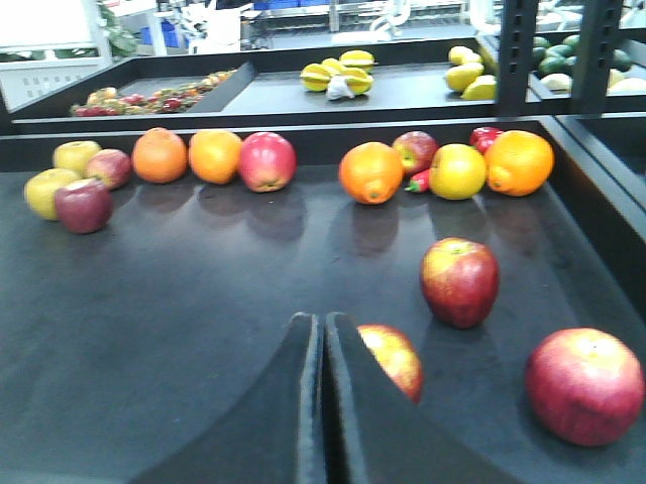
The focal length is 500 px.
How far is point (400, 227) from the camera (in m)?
0.701
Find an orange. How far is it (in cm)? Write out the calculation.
Position in the image: (519, 158)
Edge pixels: (519, 130), (519, 196)
Apparent size = 196 - 130 = 66 px
True size ~ 9.6 cm
Depth = focal length * true size / apparent size = 500 * 9.6 / 66 = 72.7 cm
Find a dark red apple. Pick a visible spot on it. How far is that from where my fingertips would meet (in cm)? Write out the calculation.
Where the fingertips would meet: at (320, 351), depth ~ 12.0 cm
Dark red apple: at (84, 204), depth ~ 72.7 cm
Forward = object depth - fingertip depth = 72.7 - 12.0 = 60.7 cm
Right of the fingertips ~ -34.1 cm
Down from the fingertips ~ -6.3 cm
Total distance = sqrt(forward**2 + right**2 + down**2) = sqrt(60.7**2 + (-34.1)**2 + (-6.3)**2) = 69.9 cm
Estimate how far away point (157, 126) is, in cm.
105.5
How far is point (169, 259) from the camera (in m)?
0.671
